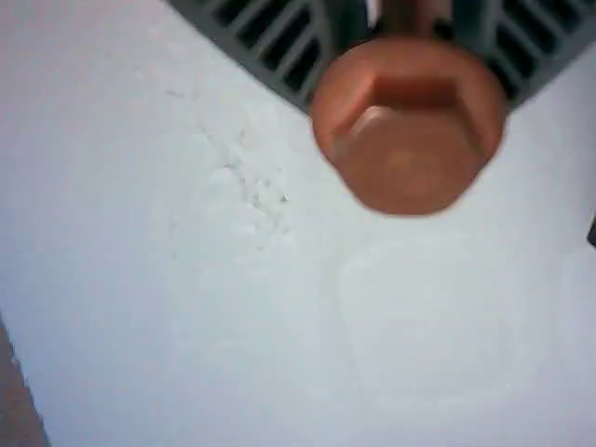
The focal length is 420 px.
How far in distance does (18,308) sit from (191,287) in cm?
8.1

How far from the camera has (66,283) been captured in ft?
0.692

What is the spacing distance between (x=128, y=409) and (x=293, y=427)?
87 mm

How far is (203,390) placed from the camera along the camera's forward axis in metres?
0.222

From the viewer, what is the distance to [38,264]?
0.684ft

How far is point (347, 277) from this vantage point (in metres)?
0.254

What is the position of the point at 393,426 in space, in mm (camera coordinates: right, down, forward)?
(62, 122, 249)

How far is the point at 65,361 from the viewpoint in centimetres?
20.6

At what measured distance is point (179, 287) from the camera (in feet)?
0.741

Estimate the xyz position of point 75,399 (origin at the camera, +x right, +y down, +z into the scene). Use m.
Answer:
(-0.102, 0.087, 0.204)

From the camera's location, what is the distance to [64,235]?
21.4cm

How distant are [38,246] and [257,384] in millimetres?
132

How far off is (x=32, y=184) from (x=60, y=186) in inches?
0.51

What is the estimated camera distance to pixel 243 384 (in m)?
0.228
